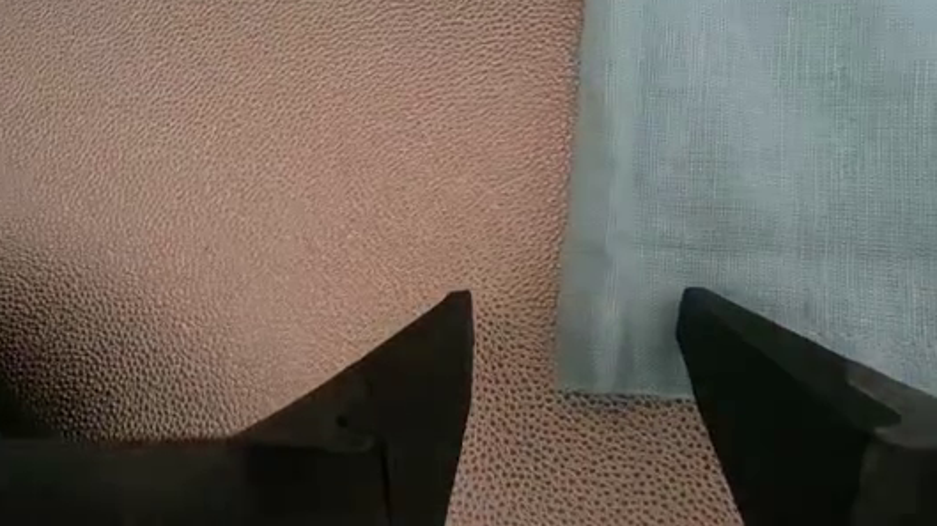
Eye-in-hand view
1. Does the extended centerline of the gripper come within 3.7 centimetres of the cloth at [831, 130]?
no
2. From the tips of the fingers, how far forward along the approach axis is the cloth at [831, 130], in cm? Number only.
1.6
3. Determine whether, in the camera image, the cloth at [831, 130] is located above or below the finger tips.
above
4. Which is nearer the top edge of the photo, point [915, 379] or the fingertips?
the fingertips
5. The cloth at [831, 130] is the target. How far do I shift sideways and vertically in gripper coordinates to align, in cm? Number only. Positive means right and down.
(5.0, -3.1)
